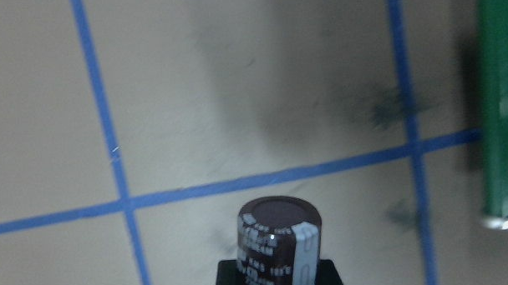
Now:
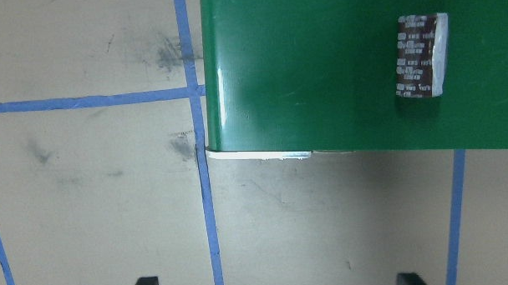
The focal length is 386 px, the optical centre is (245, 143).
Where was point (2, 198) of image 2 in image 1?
out of view
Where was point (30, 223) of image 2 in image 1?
out of view
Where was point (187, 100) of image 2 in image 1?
[407, 160]
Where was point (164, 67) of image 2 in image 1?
[379, 124]
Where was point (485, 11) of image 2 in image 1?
out of view
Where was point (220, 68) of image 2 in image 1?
out of view
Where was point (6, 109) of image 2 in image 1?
[187, 194]
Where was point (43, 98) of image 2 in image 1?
[232, 177]
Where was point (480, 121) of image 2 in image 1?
out of view
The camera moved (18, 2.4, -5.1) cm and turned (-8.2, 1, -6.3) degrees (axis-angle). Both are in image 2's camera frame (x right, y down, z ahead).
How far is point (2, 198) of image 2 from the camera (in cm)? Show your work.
In image 1: out of view, so can't triangulate
Depth by eye ≈ 41.1 cm
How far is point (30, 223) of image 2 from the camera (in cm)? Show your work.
In image 1: out of view, so can't triangulate
Depth by eye ≈ 41.7 cm
